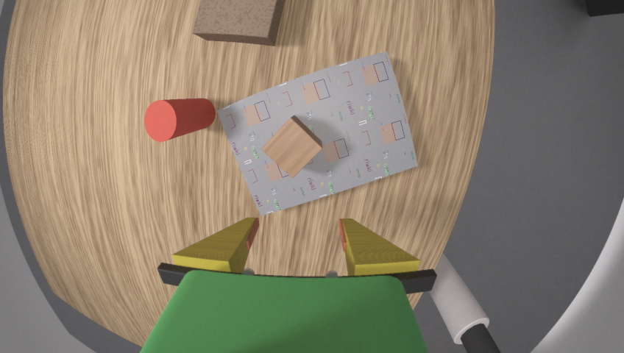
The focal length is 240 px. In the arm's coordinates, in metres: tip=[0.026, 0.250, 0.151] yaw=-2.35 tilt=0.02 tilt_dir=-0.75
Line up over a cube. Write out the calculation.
Cube: at (293, 146)
Where the gripper would land: (304, 177)
Offset right in the image ~ -0.008 m
Offset up in the image ~ 0.038 m
Image right, in the arm's axes = (cos(yaw), sin(yaw)) = (cos(-2.35), sin(-2.35)) = (-0.703, -0.711)
Image up, in the arm's axes = (-sin(yaw), cos(yaw)) = (0.711, -0.703)
Move = offset right * image right + offset up * image up = -0.008 * (-0.703, -0.711) + 0.038 * (0.711, -0.703) = (0.033, -0.021) m
New position = tip + move = (0.026, 0.250) + (0.033, -0.021) = (0.059, 0.229) m
Distance to move = sqrt(0.033**2 + (-0.021)**2) = 0.039 m
Lined up before the move (within 0.02 m)? 0.039 >= 0.02, so no
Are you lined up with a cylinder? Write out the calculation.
Cylinder: at (177, 118)
Where the gripper would land: (304, 177)
Offset right in the image ~ -0.101 m
Offset up in the image ~ 0.067 m
Image right, in the arm's axes = (cos(yaw), sin(yaw)) = (cos(-2.35), sin(-2.35)) = (-0.703, -0.711)
Image up, in the arm's axes = (-sin(yaw), cos(yaw)) = (0.711, -0.703)
Move = offset right * image right + offset up * image up = -0.101 * (-0.703, -0.711) + 0.067 * (0.711, -0.703) = (0.119, 0.025) m
New position = tip + move = (0.026, 0.250) + (0.119, 0.025) = (0.145, 0.275) m
Distance to move = sqrt(0.119**2 + 0.025**2) = 0.122 m
Lined up (within 0.02 m)? 0.122 >= 0.02, so no
